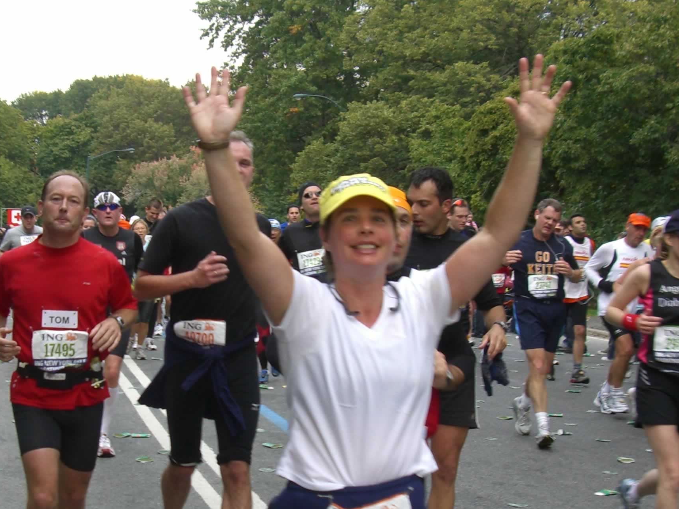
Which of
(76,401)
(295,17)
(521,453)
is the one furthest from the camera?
(295,17)

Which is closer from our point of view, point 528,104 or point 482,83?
point 528,104

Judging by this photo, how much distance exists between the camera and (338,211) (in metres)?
3.51

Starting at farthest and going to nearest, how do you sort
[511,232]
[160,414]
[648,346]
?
[160,414]
[648,346]
[511,232]

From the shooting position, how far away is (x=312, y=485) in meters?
3.40

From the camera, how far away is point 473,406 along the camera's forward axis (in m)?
6.47

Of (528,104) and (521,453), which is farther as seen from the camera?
(521,453)

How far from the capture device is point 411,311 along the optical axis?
3.57m

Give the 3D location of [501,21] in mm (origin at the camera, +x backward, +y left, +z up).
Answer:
(-51630, -6526, 9400)

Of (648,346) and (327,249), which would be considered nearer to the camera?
(327,249)

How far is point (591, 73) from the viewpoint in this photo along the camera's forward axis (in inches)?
1441

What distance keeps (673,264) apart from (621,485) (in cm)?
135

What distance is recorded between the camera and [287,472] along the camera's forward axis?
137 inches

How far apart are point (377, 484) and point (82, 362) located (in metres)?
2.71

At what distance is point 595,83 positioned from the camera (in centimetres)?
3627

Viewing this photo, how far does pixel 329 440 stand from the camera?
342cm

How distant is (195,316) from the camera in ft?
20.7

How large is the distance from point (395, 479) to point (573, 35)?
46.4 metres

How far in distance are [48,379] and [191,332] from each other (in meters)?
0.84

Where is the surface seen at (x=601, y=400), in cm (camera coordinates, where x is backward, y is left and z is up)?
(-1349, -280, -158)

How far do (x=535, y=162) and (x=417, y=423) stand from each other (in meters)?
0.82

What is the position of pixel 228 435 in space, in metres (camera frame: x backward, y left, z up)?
(-6.22, 0.56, -0.91)

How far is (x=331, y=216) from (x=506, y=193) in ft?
1.66
